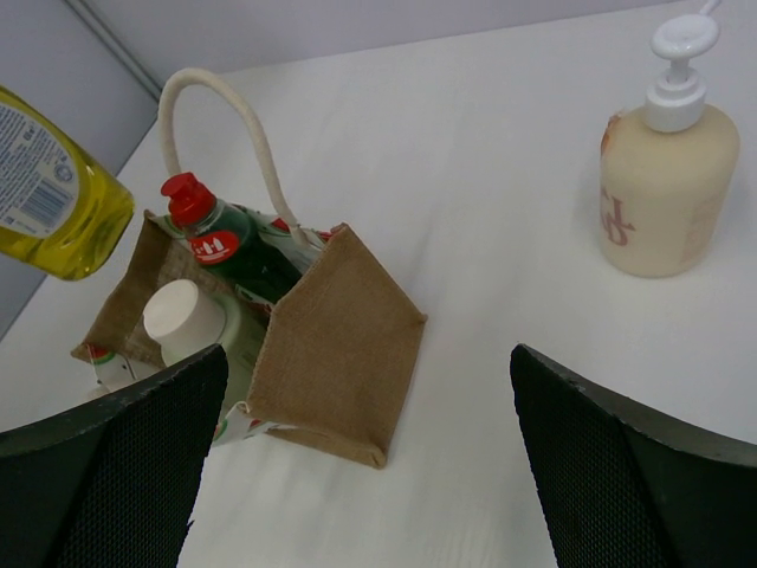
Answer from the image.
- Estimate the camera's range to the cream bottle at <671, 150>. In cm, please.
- Around 27.1 centimeters
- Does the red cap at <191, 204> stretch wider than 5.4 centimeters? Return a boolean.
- False
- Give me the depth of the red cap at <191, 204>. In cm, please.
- Around 31.1 centimeters
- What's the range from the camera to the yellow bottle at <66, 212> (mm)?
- Around 302 millimeters
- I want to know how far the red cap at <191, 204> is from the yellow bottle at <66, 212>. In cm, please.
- Around 8.0 centimeters
